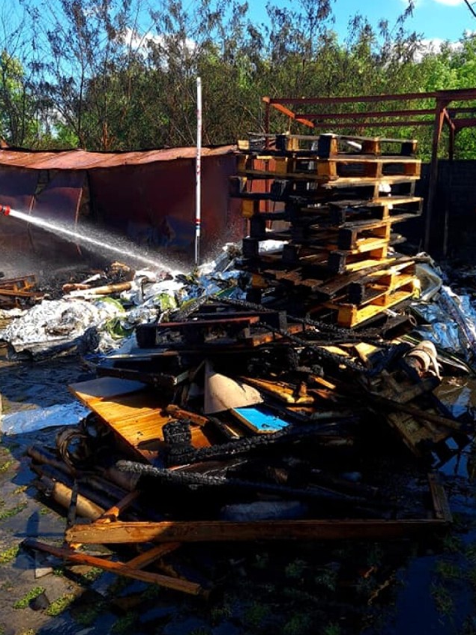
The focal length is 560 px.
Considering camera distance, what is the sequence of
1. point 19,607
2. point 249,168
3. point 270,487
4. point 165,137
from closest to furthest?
point 19,607 → point 270,487 → point 249,168 → point 165,137

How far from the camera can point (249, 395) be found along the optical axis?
4093 millimetres

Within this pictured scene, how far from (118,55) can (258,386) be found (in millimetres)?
16249

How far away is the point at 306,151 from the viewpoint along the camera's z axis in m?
5.34

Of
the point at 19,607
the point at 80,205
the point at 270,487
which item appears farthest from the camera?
the point at 80,205

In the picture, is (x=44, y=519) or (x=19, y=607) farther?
(x=44, y=519)

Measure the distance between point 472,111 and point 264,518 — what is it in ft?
23.6

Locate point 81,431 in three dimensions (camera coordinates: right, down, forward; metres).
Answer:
(-1.19, 0.86, 4.22)

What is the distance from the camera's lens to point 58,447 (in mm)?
4193

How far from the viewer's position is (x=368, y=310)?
5.57 meters

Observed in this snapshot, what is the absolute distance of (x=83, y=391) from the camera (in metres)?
4.69

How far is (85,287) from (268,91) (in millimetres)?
9584

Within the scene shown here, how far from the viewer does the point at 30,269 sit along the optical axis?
38.7 ft

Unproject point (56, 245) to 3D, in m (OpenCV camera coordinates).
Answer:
(-3.66, -1.45, 11.35)

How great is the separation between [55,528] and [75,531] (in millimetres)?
473

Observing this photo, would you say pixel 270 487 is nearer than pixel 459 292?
Yes

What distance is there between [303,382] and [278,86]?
14.0 m

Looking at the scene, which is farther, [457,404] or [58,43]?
[58,43]

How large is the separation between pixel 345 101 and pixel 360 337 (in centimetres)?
498

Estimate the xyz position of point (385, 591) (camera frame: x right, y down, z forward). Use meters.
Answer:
(0.75, 1.40, 2.80)

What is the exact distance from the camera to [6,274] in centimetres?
1198

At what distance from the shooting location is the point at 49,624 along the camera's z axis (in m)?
2.75

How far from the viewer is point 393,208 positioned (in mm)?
7676
